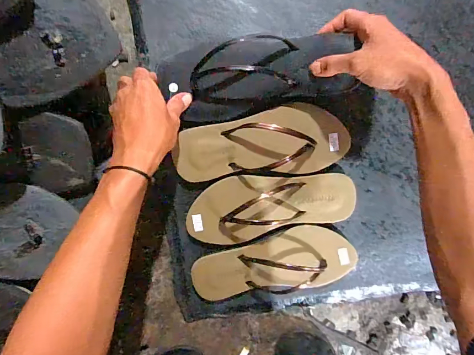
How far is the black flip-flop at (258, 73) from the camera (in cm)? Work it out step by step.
Opposite edges: (161, 89), (356, 47)
Physical size: about 25.2 cm
Size in the image = sqrt((356 - 161)^2 + (89 - 47)^2) = 199 px
Focal length: about 340 px
Distance from the camera = focal length * physical size / size in the image = 340 * 25.2 / 199 = 43.1 cm
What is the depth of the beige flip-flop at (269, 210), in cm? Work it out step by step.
Opposite edges: (185, 221), (354, 185)
Physical size: about 24.2 cm
Size in the image = sqrt((354 - 185)^2 + (221 - 185)^2) = 173 px
Distance from the camera = focal length * physical size / size in the image = 340 * 24.2 / 173 = 47.6 cm
